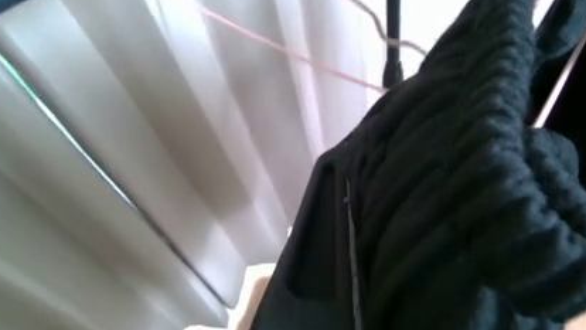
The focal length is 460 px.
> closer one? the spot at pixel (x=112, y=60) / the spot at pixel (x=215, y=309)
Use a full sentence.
When the spot at pixel (x=112, y=60) and the spot at pixel (x=215, y=309) are compared by distance to the camera, the closer is the spot at pixel (x=112, y=60).
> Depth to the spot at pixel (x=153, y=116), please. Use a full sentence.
The picture puts the spot at pixel (x=153, y=116) at a depth of 0.86m.
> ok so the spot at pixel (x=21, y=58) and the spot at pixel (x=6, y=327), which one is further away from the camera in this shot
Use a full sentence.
For the spot at pixel (x=21, y=58) versus the spot at pixel (x=6, y=327), the deeper object is the spot at pixel (x=6, y=327).
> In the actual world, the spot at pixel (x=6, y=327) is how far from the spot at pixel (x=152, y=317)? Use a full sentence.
The direct distance between the spot at pixel (x=6, y=327) and the spot at pixel (x=152, y=317) works out to 0.36m.
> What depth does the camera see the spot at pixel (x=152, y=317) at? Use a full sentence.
The spot at pixel (x=152, y=317) sits 1.18m from the camera.
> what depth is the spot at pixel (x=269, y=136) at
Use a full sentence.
The camera is separated from the spot at pixel (x=269, y=136) by 1.15m.
